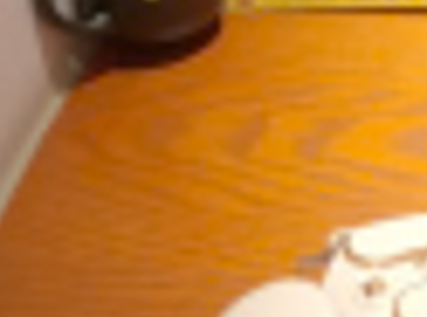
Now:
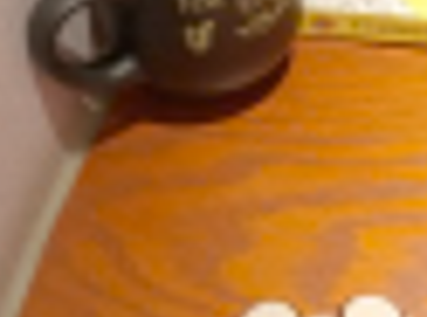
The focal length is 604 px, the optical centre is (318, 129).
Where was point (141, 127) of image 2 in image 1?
[111, 74]
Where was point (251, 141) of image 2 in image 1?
[192, 74]
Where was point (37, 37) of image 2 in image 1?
out of view
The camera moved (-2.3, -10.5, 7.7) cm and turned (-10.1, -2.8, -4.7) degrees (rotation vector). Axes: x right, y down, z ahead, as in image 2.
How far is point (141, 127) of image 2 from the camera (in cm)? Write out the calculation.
Same point in image 1: (111, 74)
Lens distortion: too large to triangulate
Depth by eye ≈ 27.4 cm
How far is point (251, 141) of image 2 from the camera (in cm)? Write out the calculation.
Same point in image 1: (192, 74)
Lens distortion: small
Without the rotation = (192, 74) rotated by (10.1, 2.8, 4.7) degrees = (228, -45)
Parallax in y = -45 - 141 = -186 px
Pixels from centre = -45 - 129 = -174 px
Depth = (focal length * move down - pixels from centre * move ahead) / parallax = (604 * (-10.5) - (-174) * 7.7) / (-186) = (-6342 - (-1339.8)) / (-186) = -5002.2 / (-186) = 26.9 cm
